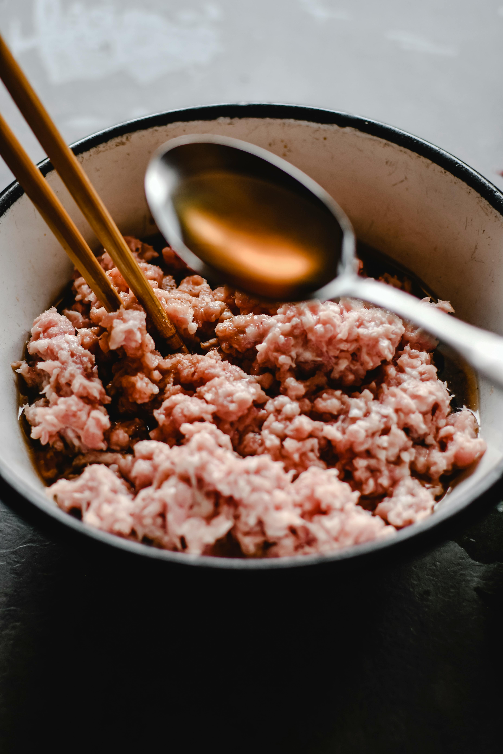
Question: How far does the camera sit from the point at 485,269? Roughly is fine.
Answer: 9 in

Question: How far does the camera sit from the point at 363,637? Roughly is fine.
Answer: 8 in

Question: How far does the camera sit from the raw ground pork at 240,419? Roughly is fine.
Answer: 8 in

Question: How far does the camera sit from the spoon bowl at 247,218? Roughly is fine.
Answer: 9 in

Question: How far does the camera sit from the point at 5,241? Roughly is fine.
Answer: 9 in

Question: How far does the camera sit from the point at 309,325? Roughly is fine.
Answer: 8 in

